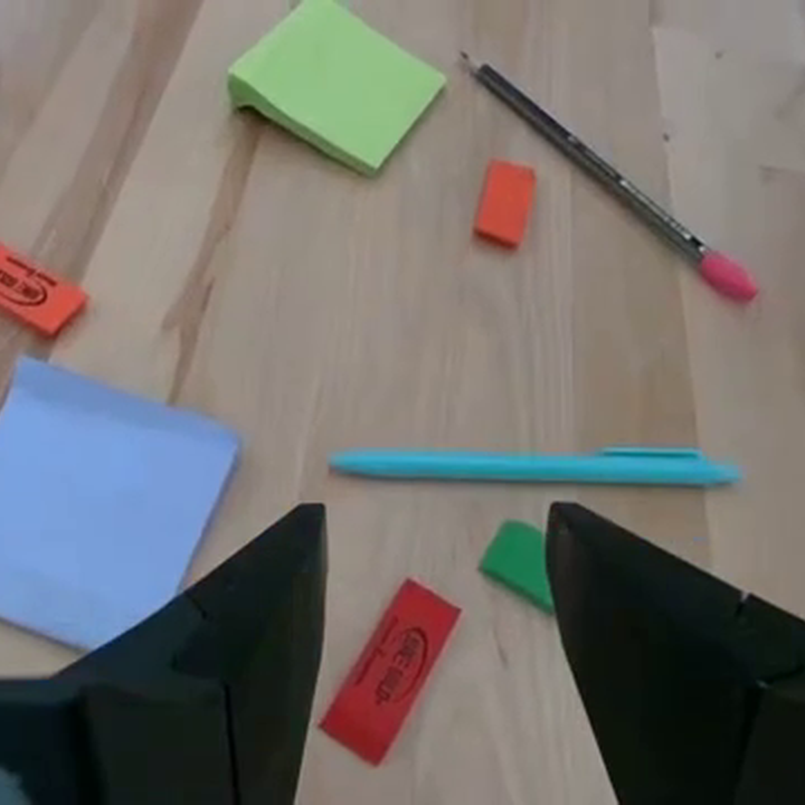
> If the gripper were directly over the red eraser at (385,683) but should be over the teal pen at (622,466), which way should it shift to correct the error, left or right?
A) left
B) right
B) right
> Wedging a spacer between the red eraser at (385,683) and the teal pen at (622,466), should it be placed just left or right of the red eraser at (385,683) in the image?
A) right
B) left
A) right
